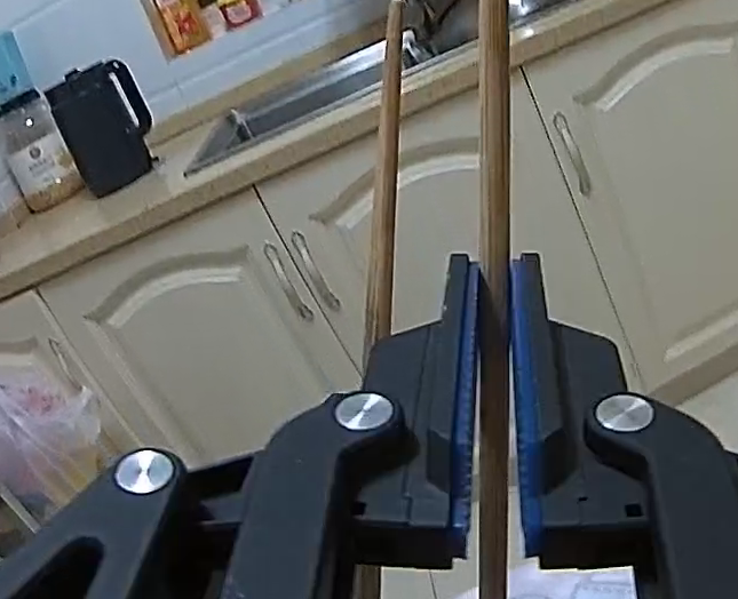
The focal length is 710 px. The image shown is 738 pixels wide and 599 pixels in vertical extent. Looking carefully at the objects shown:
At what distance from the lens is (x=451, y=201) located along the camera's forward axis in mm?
1028

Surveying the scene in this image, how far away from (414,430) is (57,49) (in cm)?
158.4

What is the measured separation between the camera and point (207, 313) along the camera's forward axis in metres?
1.099

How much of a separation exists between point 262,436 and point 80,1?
97.8cm

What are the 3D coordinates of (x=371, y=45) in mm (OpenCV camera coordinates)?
(-2, -526, 1406)

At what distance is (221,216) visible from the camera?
102.8 cm

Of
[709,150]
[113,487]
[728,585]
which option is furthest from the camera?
[709,150]

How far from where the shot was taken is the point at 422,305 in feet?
3.607

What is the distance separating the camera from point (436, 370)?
0.319 ft

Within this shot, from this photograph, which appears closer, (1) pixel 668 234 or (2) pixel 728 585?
(2) pixel 728 585

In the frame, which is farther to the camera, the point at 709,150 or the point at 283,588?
the point at 709,150

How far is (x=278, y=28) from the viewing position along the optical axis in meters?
1.448

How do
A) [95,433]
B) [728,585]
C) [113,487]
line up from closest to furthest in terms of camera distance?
[728,585] < [113,487] < [95,433]

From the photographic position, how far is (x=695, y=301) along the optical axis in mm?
1151

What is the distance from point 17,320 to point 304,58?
81.6 cm

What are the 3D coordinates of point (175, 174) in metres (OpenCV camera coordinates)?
(-0.323, -0.192, 1.132)

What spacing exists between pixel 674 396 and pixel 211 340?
2.713 ft

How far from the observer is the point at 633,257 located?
109.6cm

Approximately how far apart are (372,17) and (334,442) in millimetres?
1484

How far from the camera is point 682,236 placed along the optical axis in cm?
108.6

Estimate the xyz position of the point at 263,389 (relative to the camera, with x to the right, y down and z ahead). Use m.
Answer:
(-0.175, 0.154, 1.168)

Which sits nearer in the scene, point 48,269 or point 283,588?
point 283,588

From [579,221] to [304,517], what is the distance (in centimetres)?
104.9
